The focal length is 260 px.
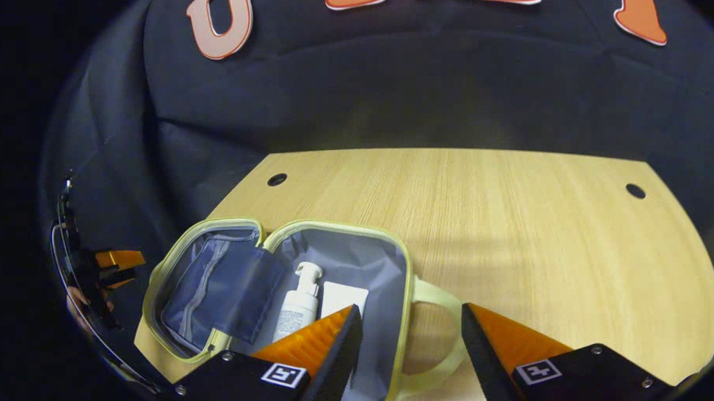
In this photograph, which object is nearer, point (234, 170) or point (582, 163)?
point (582, 163)

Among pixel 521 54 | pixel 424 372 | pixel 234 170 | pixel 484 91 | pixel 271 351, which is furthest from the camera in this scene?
pixel 234 170

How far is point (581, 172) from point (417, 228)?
1.341 feet

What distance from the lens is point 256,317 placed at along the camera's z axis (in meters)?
0.290

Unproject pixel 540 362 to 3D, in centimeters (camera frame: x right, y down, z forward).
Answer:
(6.1, 6.8, 5.3)

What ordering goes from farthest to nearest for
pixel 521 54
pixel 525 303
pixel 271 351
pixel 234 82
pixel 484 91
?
pixel 234 82 > pixel 484 91 > pixel 521 54 > pixel 525 303 > pixel 271 351

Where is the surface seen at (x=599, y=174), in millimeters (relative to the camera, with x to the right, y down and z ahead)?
(535, -70, 364)

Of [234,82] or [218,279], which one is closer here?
[218,279]

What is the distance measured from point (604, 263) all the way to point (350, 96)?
594 millimetres

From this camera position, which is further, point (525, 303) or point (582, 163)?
point (582, 163)

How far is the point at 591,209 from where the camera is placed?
1.020 ft

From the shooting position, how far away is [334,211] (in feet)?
1.575

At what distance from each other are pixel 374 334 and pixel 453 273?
0.478ft

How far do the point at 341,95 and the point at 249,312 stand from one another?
480 mm

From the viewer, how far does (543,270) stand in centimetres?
27.2

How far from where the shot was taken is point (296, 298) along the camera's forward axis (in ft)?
0.973

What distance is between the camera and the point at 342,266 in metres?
0.366

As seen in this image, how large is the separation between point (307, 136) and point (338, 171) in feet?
0.481

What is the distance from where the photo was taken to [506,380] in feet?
0.182

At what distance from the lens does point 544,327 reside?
0.687ft

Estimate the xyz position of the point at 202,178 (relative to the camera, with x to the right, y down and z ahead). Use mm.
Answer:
(-573, -88, 787)

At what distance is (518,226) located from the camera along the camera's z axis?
0.344 metres

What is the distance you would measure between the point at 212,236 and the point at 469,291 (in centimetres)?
46.0
